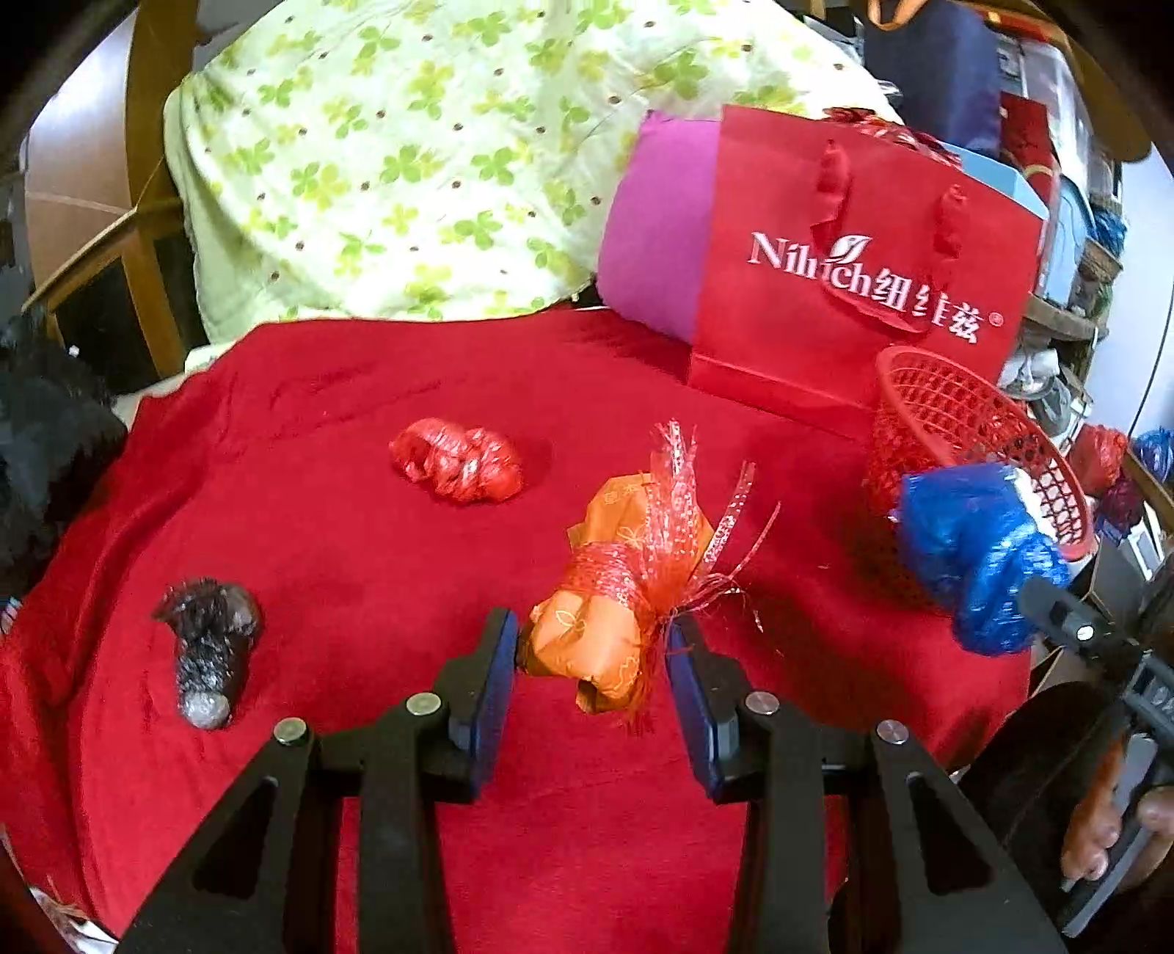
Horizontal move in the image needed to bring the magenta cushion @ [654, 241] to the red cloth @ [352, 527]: left.
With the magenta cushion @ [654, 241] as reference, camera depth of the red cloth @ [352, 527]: closer.
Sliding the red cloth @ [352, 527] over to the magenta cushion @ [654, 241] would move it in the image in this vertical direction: up.
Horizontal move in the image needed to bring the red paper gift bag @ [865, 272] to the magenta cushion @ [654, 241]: left.
